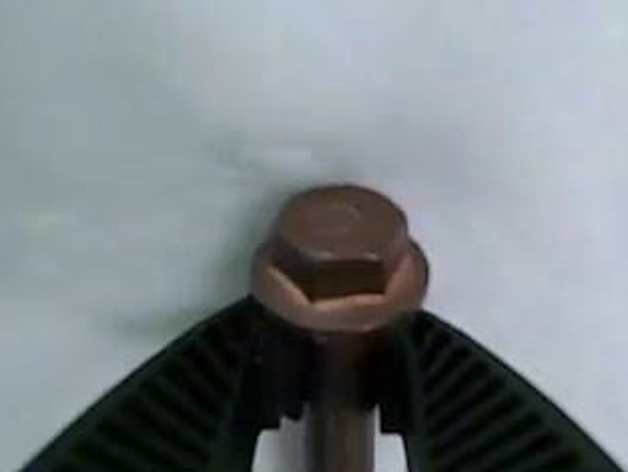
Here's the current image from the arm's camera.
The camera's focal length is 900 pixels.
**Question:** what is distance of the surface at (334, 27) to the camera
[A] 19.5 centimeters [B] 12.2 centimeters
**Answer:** B

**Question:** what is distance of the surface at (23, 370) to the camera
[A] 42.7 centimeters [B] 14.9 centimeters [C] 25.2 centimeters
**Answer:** B

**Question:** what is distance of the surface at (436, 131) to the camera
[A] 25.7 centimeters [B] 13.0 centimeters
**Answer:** B

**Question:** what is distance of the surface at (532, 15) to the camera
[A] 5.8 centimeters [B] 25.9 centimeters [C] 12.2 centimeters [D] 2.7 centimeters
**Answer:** C

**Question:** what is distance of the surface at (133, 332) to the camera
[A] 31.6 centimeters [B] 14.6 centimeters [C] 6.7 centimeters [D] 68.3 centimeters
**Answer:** B

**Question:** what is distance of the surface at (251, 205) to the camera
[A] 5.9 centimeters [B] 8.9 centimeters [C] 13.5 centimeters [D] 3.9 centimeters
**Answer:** C

